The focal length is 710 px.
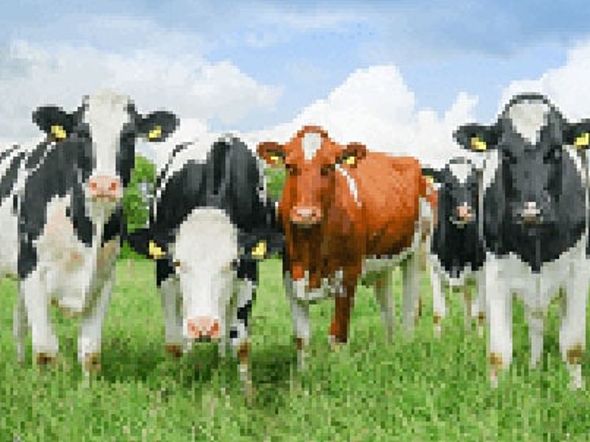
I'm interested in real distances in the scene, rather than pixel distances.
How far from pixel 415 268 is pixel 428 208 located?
92 centimetres

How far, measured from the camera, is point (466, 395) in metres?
5.19

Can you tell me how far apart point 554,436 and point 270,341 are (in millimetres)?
5527

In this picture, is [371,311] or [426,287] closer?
[371,311]

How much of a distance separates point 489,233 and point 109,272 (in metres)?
3.56

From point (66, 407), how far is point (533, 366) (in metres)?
3.89

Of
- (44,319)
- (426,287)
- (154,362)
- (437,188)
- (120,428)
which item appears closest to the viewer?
(120,428)

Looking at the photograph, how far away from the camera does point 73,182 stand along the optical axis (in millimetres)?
6573

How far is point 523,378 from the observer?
218 inches

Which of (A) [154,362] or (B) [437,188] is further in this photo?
(B) [437,188]

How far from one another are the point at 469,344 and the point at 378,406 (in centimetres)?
244

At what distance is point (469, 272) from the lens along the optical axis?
9842 mm

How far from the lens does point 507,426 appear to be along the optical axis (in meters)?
4.63

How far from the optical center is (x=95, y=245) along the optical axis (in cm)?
664

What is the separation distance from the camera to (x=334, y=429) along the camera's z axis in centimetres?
484

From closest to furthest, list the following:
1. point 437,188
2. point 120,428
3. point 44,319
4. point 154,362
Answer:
point 120,428, point 44,319, point 154,362, point 437,188

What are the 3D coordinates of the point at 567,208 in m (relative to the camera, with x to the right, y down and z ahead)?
(2.23, -0.10, 5.79)

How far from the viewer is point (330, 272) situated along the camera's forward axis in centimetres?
714

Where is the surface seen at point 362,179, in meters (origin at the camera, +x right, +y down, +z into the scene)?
(0.77, -0.48, 8.17)

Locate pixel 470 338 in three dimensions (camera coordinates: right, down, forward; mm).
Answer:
(1973, 1323, 7924)

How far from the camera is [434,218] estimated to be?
1029cm

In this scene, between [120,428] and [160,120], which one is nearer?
[120,428]

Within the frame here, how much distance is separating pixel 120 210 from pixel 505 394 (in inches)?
155
